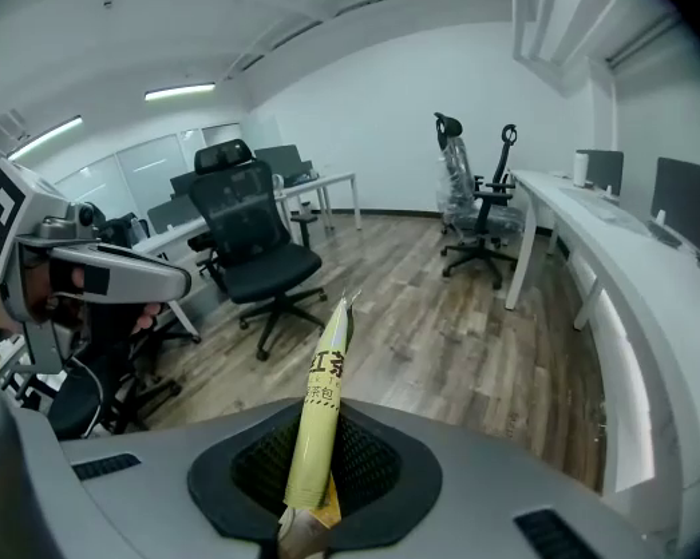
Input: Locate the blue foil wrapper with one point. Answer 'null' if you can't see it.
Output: null
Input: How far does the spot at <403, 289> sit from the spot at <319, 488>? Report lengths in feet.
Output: Just about 4.8 feet.
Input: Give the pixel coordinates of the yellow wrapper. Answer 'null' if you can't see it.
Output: <323, 408>
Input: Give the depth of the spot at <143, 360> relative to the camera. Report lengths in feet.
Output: I'd estimate 3.1 feet.
